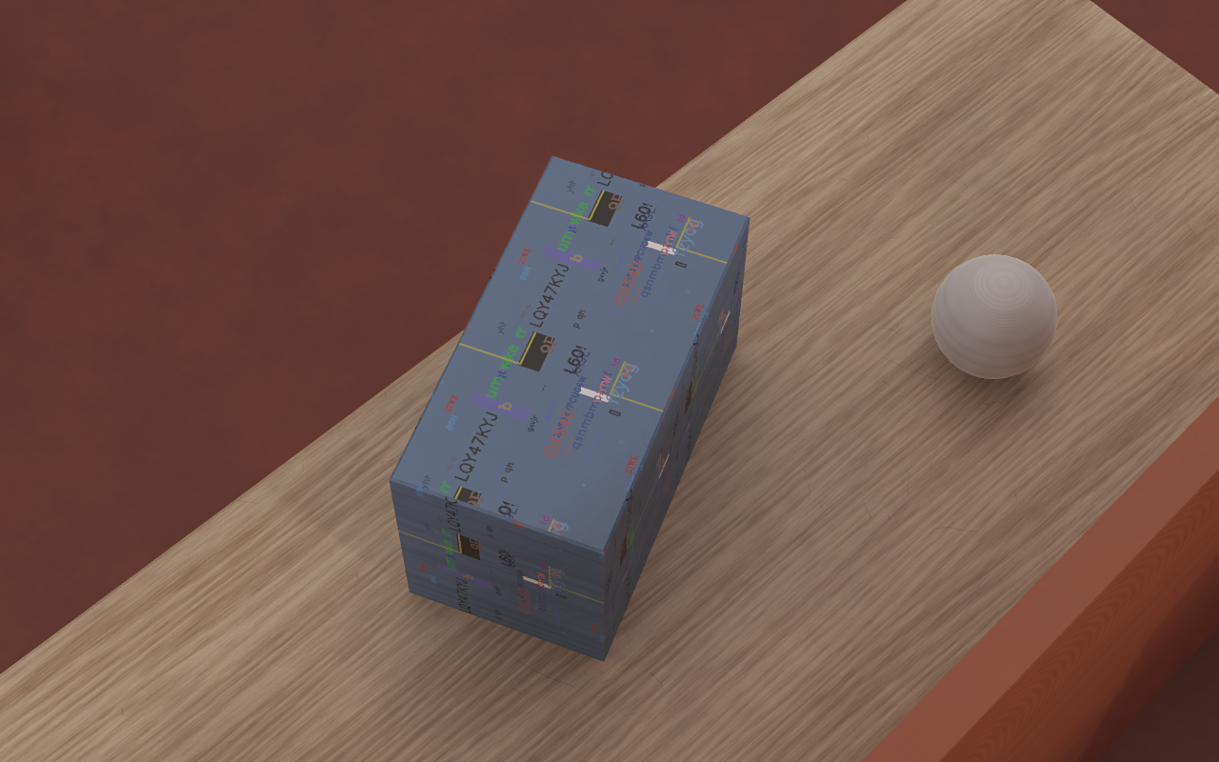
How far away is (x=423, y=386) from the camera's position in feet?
2.208

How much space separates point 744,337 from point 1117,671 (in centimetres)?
21.7

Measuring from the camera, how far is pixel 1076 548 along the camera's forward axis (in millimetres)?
397

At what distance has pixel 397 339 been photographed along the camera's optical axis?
1616 mm

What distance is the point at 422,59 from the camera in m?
1.763

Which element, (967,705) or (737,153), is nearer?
(967,705)

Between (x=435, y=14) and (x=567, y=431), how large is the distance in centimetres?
126.2

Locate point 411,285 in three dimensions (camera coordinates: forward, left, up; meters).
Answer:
(1.643, 0.157, 0.076)

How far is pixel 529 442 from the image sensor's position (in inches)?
22.76

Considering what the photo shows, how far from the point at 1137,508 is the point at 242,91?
1430mm

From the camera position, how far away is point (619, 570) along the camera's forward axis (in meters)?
0.594

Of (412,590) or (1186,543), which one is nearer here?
(1186,543)

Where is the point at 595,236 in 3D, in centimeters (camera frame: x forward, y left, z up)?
(61.5, 0.4, 4.3)

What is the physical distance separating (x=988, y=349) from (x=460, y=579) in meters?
0.180

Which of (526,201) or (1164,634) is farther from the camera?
(526,201)

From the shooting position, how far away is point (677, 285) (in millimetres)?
606

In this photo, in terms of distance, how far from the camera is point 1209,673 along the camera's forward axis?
0.618 meters

